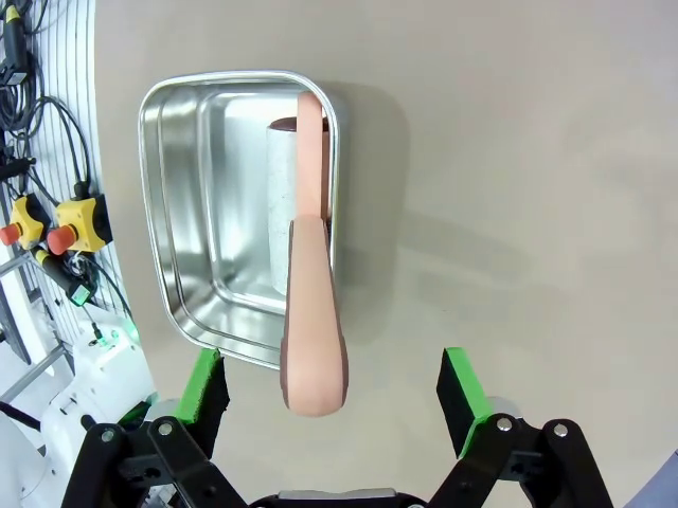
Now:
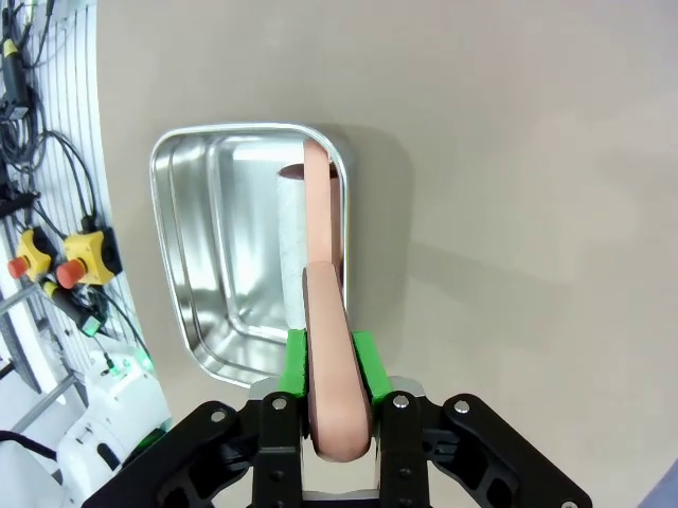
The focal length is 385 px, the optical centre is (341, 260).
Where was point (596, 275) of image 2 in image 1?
[600, 254]
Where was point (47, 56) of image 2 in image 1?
[48, 22]
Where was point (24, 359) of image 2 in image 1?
[15, 329]
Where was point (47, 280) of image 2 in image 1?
[39, 249]
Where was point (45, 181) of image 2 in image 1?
[40, 147]
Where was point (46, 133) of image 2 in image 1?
[43, 99]
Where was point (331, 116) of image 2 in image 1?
[327, 73]
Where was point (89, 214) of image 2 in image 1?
[83, 180]
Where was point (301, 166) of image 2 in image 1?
[293, 119]
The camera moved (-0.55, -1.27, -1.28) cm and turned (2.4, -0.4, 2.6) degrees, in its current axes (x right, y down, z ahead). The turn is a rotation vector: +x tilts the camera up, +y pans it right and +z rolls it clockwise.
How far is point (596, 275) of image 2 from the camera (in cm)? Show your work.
In image 1: (600, 254)
Lens distortion: too large to triangulate
Estimated depth ≈ 21.7 cm
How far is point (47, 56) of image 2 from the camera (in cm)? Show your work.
In image 1: (48, 22)
Lens distortion: too large to triangulate
Estimated depth ≈ 44.0 cm
